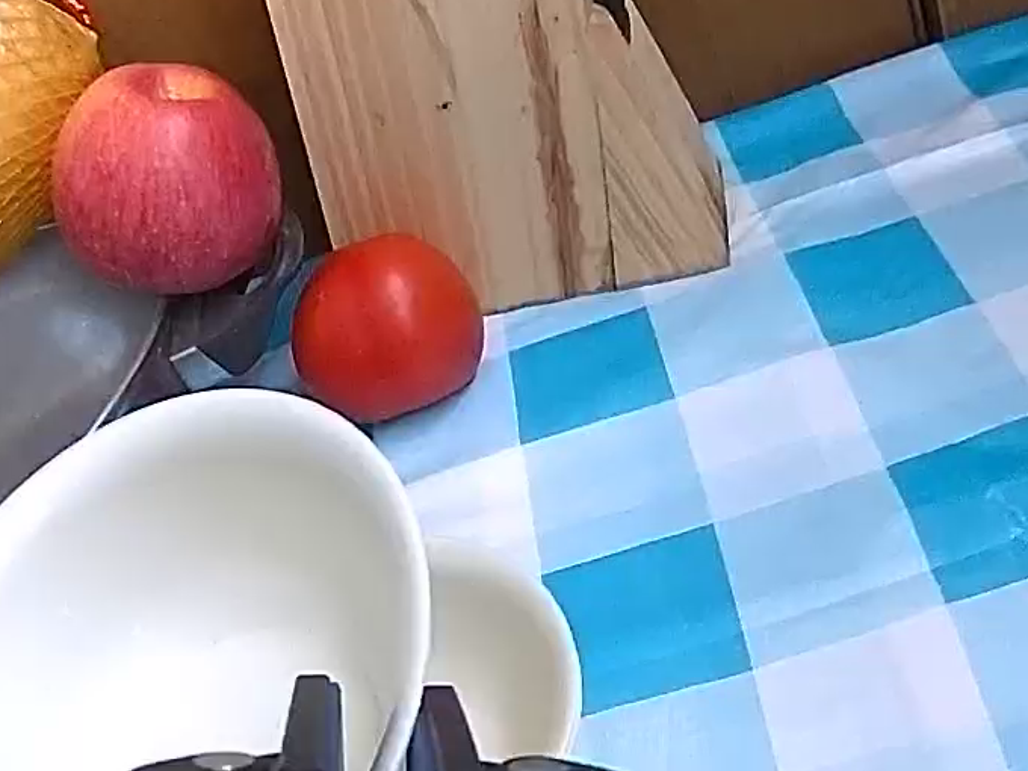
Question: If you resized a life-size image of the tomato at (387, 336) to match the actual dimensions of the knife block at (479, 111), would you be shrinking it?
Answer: no

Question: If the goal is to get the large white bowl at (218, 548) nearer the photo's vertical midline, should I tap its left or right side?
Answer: left

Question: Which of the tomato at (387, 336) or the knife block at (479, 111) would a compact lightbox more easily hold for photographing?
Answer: the tomato

